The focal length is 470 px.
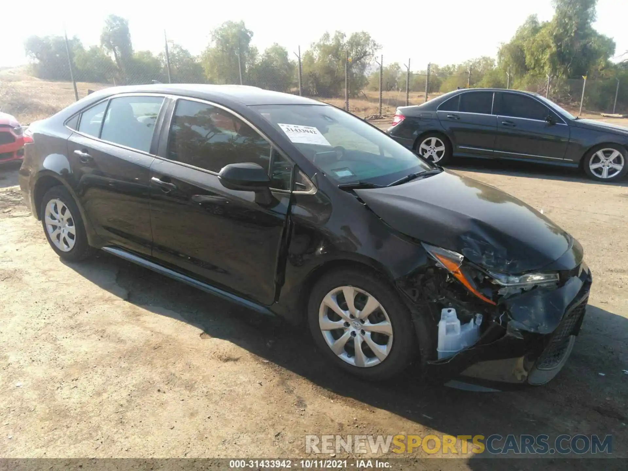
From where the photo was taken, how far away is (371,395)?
8.90 ft

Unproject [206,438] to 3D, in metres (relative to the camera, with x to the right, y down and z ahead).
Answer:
(-0.54, 1.03, 2.38)

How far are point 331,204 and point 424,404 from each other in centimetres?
127

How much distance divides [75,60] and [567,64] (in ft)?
105

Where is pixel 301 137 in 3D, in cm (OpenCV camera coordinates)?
(-8, -67, 320)

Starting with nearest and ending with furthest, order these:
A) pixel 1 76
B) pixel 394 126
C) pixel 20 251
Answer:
pixel 20 251
pixel 394 126
pixel 1 76

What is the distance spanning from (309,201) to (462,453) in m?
1.60

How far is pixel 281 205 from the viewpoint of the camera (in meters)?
2.96

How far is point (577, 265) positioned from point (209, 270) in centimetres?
242

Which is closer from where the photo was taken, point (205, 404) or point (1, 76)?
point (205, 404)

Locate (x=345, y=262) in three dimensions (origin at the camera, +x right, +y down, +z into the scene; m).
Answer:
(0.18, 0.16, 2.71)

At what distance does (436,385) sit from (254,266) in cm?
134

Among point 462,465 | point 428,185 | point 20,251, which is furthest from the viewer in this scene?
point 20,251

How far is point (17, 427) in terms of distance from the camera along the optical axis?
7.97 feet

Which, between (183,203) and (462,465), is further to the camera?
(183,203)

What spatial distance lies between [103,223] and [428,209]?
2.79m

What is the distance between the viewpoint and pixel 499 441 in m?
2.38

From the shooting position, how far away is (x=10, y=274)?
430cm

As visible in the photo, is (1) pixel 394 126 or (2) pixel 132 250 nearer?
(2) pixel 132 250

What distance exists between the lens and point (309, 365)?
3.01 m

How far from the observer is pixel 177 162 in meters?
3.47

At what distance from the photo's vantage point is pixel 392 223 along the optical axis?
2.65 metres

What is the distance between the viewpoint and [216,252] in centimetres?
329
